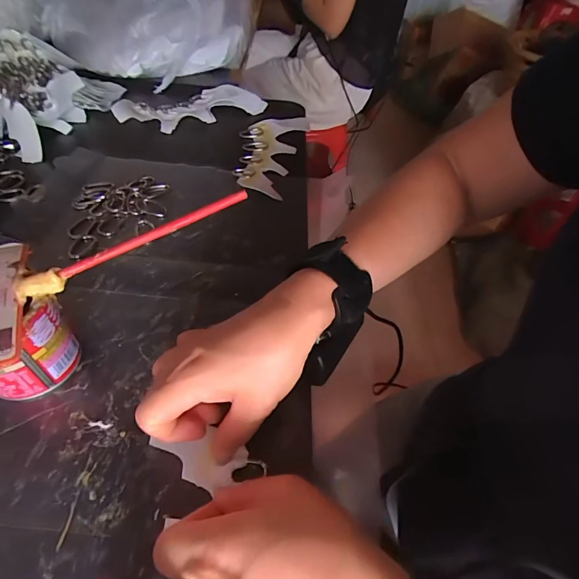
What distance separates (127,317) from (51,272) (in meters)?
0.086

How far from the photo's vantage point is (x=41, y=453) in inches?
9.30

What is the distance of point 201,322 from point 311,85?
108.9cm

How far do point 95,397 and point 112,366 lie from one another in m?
0.026

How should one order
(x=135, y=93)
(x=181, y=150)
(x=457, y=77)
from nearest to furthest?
(x=181, y=150) < (x=135, y=93) < (x=457, y=77)

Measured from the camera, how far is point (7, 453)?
235mm

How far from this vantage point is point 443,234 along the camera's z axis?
0.915ft

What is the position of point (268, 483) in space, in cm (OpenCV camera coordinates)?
(-1.1, 10.7, 20.5)

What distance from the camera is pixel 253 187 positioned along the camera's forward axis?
426 millimetres

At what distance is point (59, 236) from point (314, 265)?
0.920ft

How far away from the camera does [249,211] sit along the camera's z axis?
41.4cm

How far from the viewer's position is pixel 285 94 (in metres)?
1.211

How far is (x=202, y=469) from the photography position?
237 mm

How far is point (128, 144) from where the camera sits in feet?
1.694

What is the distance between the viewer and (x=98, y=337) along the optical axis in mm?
295

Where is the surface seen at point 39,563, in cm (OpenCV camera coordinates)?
(-13.6, 14.9, 20.1)

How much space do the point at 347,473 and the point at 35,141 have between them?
1.697 ft

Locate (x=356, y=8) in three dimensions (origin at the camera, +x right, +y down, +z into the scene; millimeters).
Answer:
(196, -816, 1075)

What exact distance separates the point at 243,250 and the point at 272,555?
0.858 feet

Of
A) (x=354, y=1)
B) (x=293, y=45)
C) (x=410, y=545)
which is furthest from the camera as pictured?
(x=293, y=45)

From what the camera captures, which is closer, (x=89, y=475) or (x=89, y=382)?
(x=89, y=475)

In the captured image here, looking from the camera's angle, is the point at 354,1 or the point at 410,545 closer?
the point at 410,545

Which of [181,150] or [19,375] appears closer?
[19,375]
